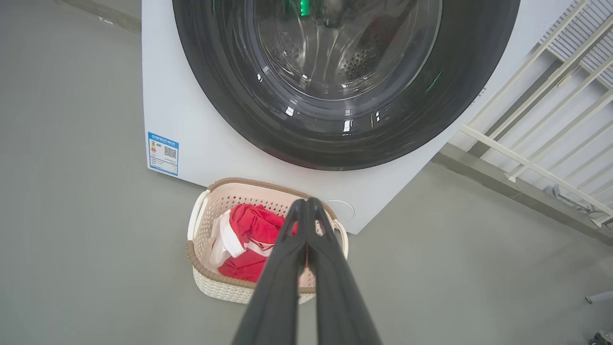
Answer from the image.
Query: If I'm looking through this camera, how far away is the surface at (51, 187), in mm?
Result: 450mm
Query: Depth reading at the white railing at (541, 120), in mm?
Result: 1295mm
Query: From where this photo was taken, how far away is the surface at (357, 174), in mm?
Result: 551mm
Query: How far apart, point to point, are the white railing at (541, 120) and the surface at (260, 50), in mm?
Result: 1722mm
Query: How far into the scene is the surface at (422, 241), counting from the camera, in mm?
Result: 945mm
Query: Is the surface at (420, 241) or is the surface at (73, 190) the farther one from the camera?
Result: the surface at (420, 241)
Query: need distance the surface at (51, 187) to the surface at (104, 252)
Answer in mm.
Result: 189mm
